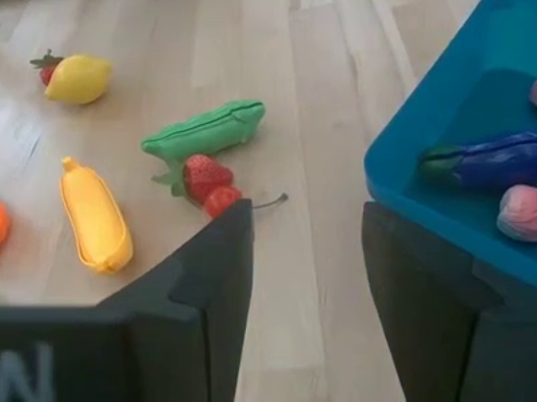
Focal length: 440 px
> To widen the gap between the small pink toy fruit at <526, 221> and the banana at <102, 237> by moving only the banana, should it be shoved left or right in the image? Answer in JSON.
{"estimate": "left"}
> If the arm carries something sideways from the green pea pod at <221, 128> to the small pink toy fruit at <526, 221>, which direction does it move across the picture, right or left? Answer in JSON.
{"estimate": "right"}
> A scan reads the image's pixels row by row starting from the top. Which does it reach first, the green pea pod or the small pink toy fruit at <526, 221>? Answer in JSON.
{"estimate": "the green pea pod"}
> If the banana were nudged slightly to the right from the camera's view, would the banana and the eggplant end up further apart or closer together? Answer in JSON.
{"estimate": "closer together"}
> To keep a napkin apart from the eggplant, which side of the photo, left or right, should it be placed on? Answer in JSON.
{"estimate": "left"}
